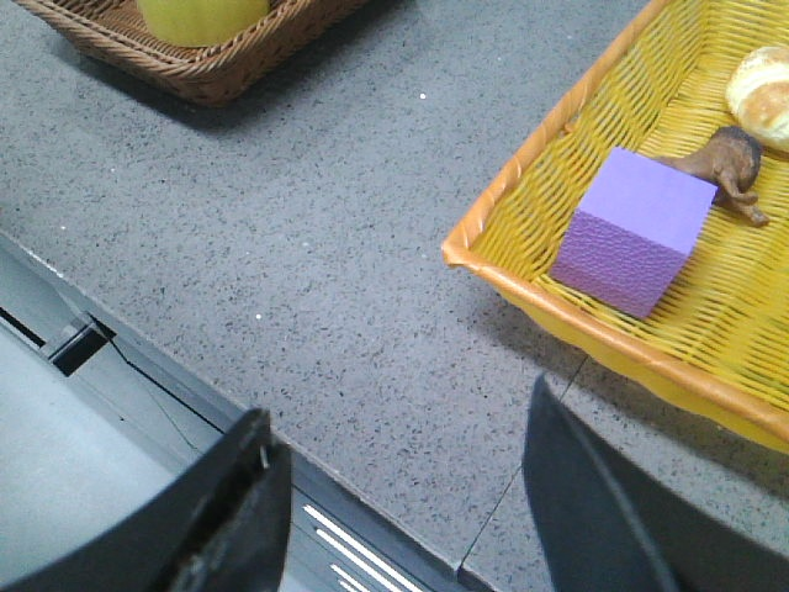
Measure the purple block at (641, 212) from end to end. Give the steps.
Physical size ≈ 8.1 cm
Opposite edges: (601, 299), (664, 165)
Size in pixels = √((664 − 601)² + (299 − 165)²) = 148 px
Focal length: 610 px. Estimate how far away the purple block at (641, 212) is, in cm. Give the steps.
Distance = focal length × physical size ÷ size in pixels = 610 × 8.1 ÷ 148 = 33.4 cm
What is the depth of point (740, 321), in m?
0.352
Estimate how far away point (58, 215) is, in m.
0.429
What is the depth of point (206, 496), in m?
0.081
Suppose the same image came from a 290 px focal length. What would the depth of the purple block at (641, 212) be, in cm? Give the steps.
Distance = focal length × physical size ÷ size in pixels = 290 × 8.1 ÷ 148 = 15.9 cm
